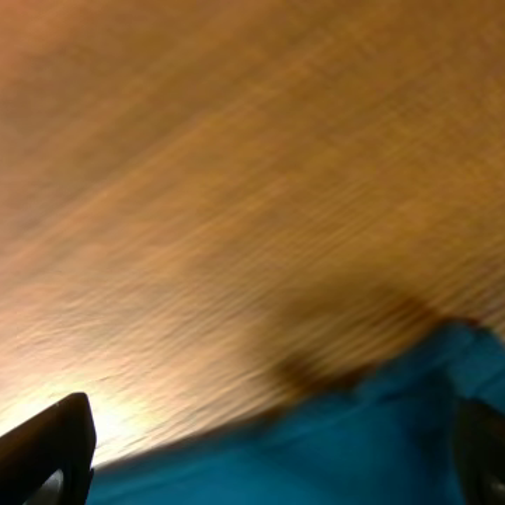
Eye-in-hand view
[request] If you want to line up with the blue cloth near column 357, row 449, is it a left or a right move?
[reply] For the blue cloth, it's right.
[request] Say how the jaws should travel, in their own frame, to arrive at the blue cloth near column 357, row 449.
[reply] It's 1.9 cm right, 2.4 cm down and 1.3 cm forward in the gripper's frame.
